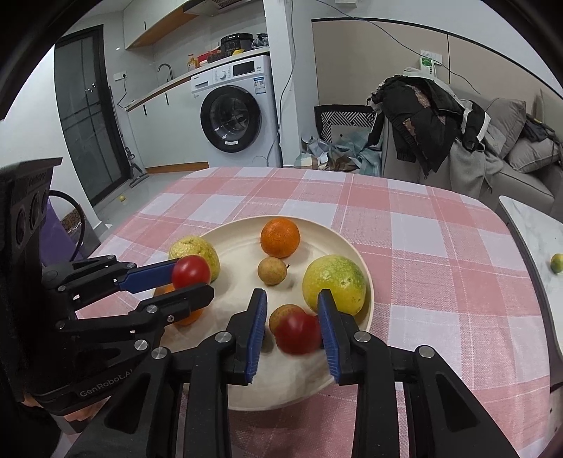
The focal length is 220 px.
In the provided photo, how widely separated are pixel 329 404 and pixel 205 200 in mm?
342

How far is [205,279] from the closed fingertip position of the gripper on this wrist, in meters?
0.068

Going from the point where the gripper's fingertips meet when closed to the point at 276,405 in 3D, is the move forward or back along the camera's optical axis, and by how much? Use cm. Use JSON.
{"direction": "back", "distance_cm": 2.6}

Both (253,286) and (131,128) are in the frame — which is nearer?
(253,286)

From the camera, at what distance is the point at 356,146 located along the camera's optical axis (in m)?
1.462

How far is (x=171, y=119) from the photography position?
61.06 inches

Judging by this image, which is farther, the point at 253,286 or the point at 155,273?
the point at 253,286

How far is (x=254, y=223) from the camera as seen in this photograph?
0.795 ft

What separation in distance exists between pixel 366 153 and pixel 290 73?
0.767m

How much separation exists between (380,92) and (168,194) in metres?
1.005

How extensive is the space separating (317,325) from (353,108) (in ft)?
5.866

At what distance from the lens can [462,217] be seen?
25.3cm

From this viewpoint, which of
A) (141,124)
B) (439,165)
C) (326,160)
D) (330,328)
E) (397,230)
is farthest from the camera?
(141,124)

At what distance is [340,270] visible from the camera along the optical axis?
0.477 feet

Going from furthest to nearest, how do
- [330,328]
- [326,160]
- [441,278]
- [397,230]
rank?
[326,160]
[397,230]
[441,278]
[330,328]

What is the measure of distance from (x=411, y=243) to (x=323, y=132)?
1700 millimetres

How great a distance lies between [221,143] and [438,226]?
4.831 feet

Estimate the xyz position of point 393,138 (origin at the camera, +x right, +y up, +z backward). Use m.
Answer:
(0.454, 0.463, -0.797)

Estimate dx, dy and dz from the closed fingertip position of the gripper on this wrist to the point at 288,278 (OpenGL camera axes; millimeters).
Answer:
(-4, 4, -72)

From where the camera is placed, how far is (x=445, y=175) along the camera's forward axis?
0.793 metres

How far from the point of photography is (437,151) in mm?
711

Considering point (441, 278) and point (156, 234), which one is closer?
point (441, 278)

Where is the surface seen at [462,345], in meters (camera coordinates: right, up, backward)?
(0.149, -0.088, -0.128)

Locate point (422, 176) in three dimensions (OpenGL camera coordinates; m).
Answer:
(0.614, 0.317, -0.846)

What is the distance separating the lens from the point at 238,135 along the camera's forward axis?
1332 millimetres

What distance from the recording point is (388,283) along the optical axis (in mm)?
190

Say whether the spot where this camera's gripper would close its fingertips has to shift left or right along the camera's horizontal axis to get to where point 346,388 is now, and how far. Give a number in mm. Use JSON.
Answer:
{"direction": "right", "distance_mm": 38}
